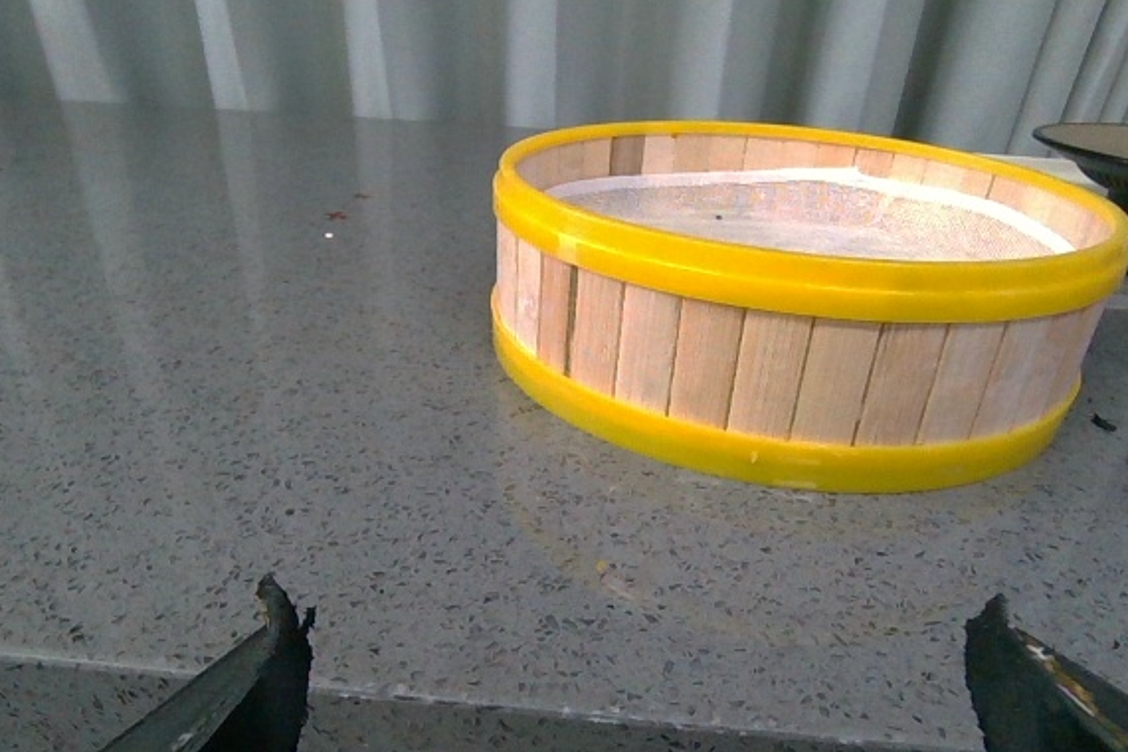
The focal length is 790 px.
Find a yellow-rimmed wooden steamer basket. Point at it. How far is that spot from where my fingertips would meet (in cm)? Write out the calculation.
Where the fingertips would meet: at (628, 643), depth ~ 10.2 cm
Yellow-rimmed wooden steamer basket: at (747, 361), depth ~ 21.5 cm
Forward = object depth - fingertip depth = 21.5 - 10.2 = 11.3 cm
Right of the fingertips ~ 4.2 cm
Down from the fingertips ~ -5.3 cm
Distance = sqrt(forward**2 + right**2 + down**2) = sqrt(11.3**2 + 4.2**2 + (-5.3)**2) = 13.2 cm
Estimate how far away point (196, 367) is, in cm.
28.5
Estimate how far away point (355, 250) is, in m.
0.406
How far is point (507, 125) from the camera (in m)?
0.755
